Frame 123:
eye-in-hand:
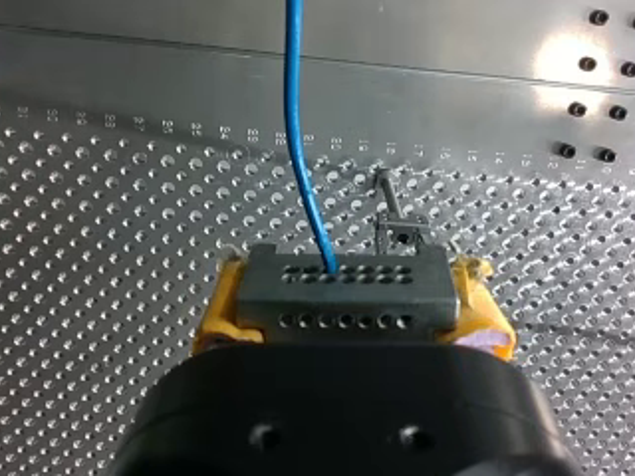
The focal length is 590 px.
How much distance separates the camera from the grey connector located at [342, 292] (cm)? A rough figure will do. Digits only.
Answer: 12
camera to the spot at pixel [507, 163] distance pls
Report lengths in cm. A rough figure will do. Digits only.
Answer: 43
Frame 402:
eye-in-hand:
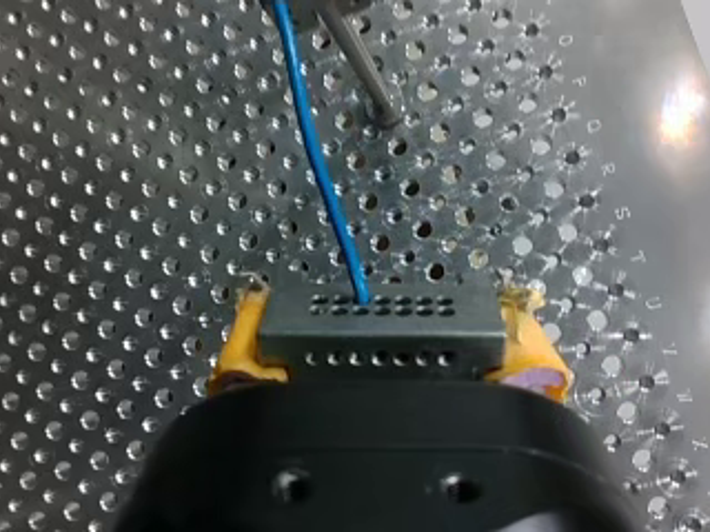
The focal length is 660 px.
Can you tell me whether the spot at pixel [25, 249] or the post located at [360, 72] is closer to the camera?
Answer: post located at [360, 72]
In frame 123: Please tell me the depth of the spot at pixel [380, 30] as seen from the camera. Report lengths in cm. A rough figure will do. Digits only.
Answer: 40
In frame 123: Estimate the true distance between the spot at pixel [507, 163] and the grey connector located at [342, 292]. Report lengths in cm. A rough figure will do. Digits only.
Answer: 35
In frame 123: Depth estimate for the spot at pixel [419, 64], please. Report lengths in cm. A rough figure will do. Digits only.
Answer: 41
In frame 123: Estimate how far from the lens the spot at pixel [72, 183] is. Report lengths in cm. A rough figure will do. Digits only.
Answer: 45
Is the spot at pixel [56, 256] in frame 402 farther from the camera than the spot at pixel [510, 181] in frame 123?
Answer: no
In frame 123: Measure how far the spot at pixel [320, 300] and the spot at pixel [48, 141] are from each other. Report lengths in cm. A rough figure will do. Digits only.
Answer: 38
